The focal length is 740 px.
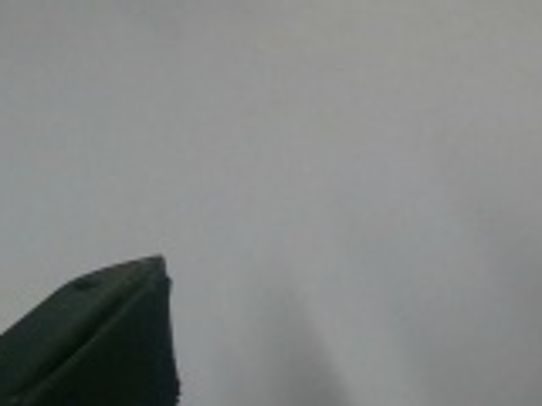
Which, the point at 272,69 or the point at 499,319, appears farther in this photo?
the point at 272,69

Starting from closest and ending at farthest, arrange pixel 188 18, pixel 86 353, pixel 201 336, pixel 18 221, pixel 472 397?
1. pixel 86 353
2. pixel 472 397
3. pixel 201 336
4. pixel 18 221
5. pixel 188 18

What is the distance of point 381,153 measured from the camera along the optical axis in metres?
0.17

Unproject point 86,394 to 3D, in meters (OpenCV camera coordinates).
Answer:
(-0.018, 0.019, 0.076)

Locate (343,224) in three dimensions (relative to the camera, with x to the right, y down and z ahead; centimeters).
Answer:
(1.6, 0.5, 15.9)

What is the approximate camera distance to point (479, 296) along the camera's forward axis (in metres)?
0.14

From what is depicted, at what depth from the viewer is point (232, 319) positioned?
5.97 inches

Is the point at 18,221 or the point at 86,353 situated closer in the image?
the point at 86,353

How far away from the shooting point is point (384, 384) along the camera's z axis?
0.14 meters

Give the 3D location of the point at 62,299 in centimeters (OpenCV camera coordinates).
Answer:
(-2.3, 1.1, 8.8)

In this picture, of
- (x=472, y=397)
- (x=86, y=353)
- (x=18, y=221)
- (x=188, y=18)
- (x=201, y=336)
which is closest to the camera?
(x=86, y=353)

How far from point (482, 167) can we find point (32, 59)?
0.13m

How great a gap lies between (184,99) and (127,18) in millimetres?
40

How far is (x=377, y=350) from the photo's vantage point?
13.9cm

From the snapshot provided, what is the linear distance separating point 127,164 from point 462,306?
0.09m

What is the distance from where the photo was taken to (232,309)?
153 millimetres

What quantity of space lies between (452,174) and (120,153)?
8.0 centimetres

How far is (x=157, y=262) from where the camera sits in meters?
0.10

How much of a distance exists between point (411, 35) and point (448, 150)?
0.04 meters

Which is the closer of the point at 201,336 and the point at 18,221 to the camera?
the point at 201,336

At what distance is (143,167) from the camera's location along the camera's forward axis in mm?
183

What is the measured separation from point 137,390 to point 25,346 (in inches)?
0.56

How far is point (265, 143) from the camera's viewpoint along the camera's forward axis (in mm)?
178
